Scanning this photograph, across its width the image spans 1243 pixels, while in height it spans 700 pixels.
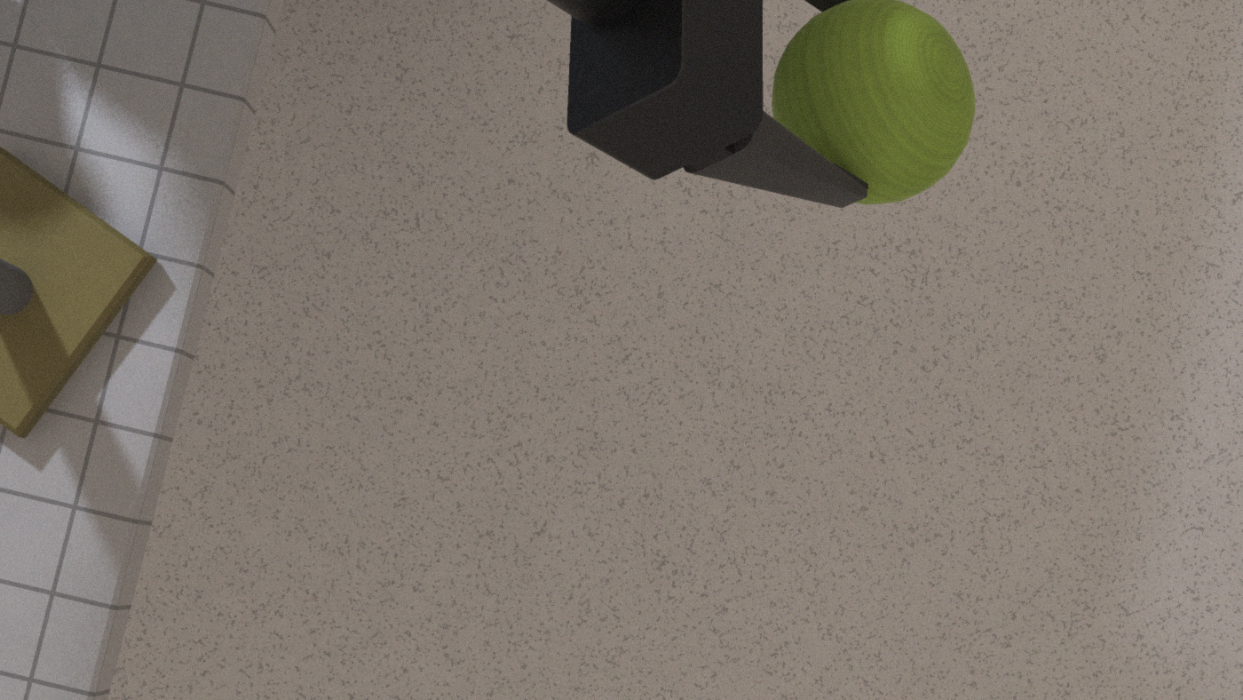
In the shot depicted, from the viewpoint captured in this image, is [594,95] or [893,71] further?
[893,71]

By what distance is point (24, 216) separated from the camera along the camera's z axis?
34.48 inches

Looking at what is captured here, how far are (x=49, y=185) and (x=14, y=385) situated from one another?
75mm

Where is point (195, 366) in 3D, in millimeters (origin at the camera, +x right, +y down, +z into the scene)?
(-290, 11, 1626)

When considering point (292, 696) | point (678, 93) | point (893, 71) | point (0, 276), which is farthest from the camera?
point (292, 696)

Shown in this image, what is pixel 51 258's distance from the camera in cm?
87.4

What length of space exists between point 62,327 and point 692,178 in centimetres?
81.4

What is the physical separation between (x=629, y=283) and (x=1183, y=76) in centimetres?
40.7

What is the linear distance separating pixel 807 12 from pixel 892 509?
346 millimetres

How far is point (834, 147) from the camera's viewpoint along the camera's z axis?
0.771 m

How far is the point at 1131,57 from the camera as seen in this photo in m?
1.646

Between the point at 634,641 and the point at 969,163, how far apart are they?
399 millimetres

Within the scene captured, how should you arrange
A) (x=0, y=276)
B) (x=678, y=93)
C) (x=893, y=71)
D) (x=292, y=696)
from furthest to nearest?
(x=292, y=696), (x=0, y=276), (x=893, y=71), (x=678, y=93)

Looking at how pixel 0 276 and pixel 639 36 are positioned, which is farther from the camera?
pixel 0 276

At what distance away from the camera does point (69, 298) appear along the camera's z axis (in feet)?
2.865

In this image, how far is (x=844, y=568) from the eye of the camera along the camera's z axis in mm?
1614

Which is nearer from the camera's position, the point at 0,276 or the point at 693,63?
the point at 693,63

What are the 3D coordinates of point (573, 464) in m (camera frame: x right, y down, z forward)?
(-0.032, 0.077, 1.620)

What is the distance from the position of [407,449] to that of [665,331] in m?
0.193

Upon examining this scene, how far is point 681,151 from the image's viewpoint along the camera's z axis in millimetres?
721

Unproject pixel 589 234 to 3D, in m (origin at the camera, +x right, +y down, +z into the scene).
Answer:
(-0.022, -0.079, 1.634)

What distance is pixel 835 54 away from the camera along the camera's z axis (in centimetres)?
76.8

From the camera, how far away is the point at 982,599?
5.289 feet
